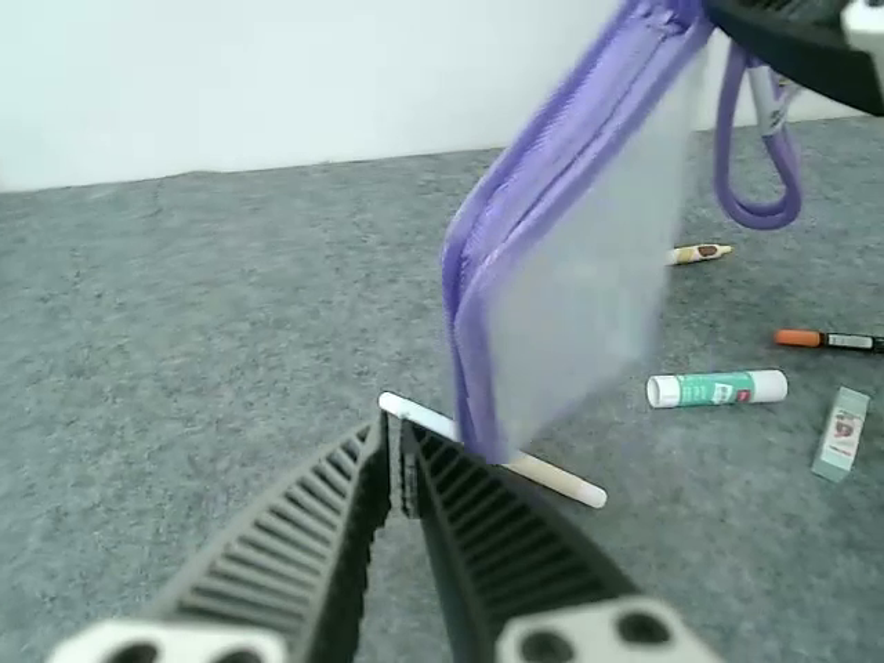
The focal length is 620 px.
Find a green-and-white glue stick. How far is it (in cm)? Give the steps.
Position in the image: (747, 386)
Edge pixels: (647, 392), (786, 385)
Apparent size = sqrt((786 - 647)^2 + (392 - 385)^2) = 139 px
True size: about 8.3 cm
Distance = focal length * true size / apparent size = 620 * 8.3 / 139 = 37.0 cm
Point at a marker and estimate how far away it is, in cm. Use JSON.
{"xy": [788, 337], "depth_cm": 41.6}
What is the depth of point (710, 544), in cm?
33.6
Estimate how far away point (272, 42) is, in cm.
45.4
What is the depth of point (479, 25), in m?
0.472
